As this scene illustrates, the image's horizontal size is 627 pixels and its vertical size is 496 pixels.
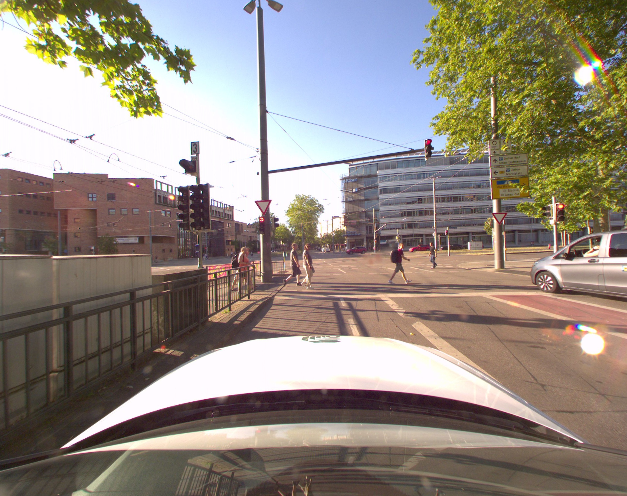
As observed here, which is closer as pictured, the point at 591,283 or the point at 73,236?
the point at 591,283

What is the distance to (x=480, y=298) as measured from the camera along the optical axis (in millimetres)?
6773

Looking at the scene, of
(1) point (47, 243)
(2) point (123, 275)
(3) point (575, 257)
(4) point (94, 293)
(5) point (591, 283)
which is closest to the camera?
(4) point (94, 293)

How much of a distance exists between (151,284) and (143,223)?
6687 centimetres

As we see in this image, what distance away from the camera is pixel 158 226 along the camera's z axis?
5864cm

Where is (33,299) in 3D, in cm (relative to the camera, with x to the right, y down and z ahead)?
(-250, 46, 206)

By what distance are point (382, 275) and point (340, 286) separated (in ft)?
14.8

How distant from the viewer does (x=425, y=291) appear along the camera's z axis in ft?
26.3

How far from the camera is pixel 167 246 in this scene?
61.1 m

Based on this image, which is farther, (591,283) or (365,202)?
(365,202)

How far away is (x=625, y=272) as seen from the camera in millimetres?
5491

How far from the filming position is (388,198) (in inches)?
2506

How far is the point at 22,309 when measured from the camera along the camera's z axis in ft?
6.51

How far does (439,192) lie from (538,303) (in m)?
63.4

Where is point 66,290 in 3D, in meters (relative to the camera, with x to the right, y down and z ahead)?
(-2.48, 0.42, 2.31)

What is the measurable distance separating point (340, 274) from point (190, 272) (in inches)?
394

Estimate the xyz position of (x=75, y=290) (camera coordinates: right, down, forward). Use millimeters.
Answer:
(-2481, 448, 2404)

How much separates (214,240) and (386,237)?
178ft

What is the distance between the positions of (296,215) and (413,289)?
2481 inches

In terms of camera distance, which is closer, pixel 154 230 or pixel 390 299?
pixel 390 299

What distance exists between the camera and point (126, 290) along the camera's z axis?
2791 millimetres

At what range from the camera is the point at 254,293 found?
820 cm

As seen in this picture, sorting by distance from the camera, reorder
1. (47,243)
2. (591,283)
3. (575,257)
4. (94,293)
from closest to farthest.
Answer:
1. (94,293)
2. (591,283)
3. (575,257)
4. (47,243)
